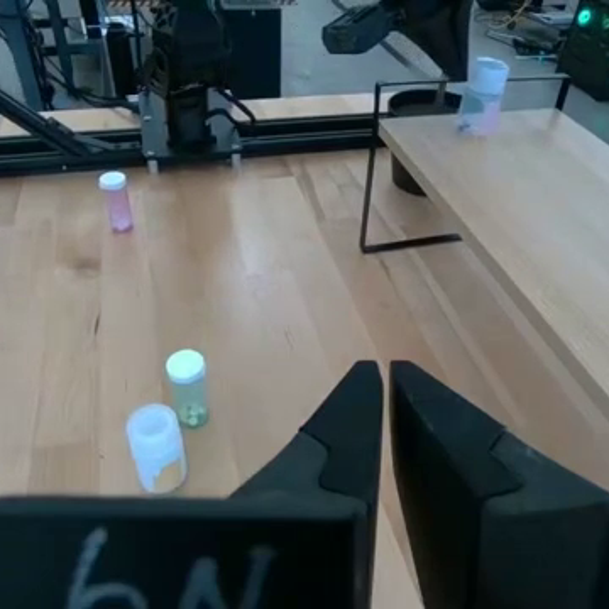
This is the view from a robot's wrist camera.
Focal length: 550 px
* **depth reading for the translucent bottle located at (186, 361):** 39cm
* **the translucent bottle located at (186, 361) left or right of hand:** Left
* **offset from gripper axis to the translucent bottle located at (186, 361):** Left 11cm; down 12cm
